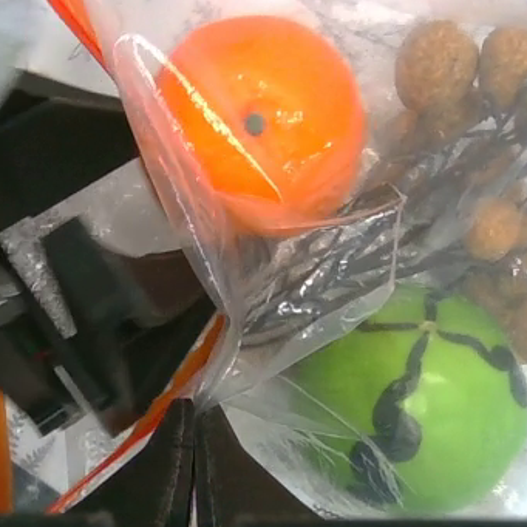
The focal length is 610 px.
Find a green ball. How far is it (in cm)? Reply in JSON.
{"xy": [425, 377], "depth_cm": 19.9}
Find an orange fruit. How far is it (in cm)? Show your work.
Pixel: (260, 95)
Edge pixels: (189, 153), (356, 87)
Apparent size = √((356 − 189)² + (153 − 87)²) = 180 px
Actual size ≈ 5.6 cm
Distance from the camera = focal length × actual size / apparent size = 610 × 5.6 / 180 = 19.0 cm
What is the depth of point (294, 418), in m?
0.218
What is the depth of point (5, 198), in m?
0.197
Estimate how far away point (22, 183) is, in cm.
19.8
